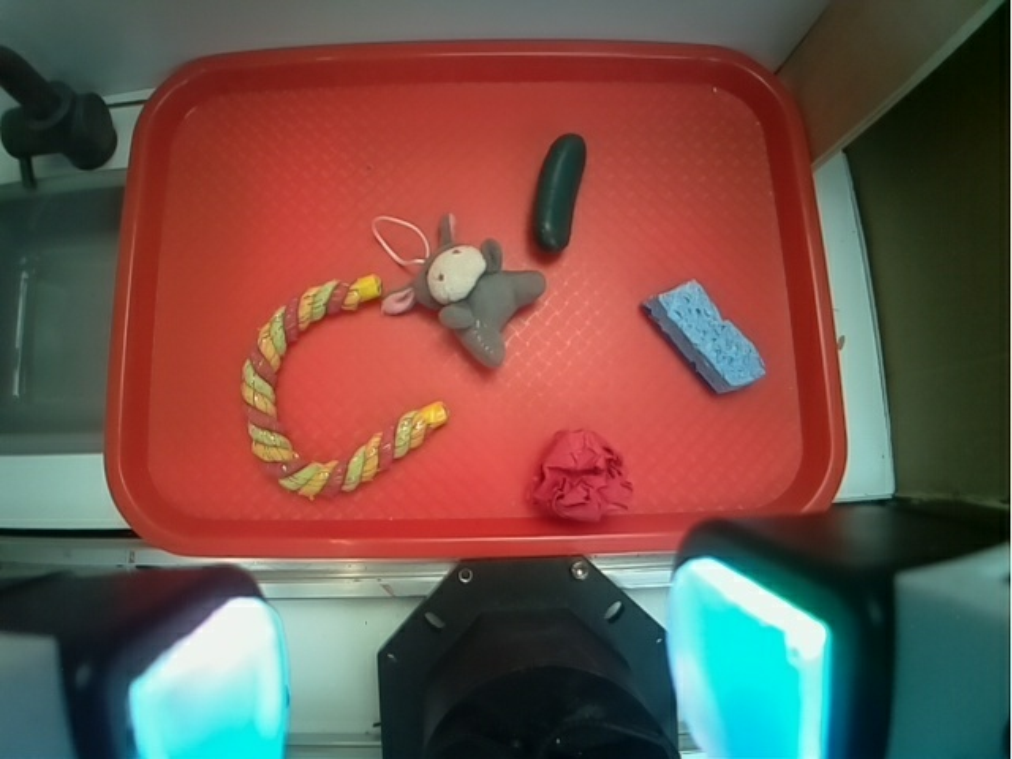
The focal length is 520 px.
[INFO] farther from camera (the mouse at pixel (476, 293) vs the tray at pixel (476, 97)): tray
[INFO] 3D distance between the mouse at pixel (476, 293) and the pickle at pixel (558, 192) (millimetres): 79
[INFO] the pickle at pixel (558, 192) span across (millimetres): 24
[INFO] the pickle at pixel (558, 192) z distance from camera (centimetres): 29.5
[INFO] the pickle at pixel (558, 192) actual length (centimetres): 7.2
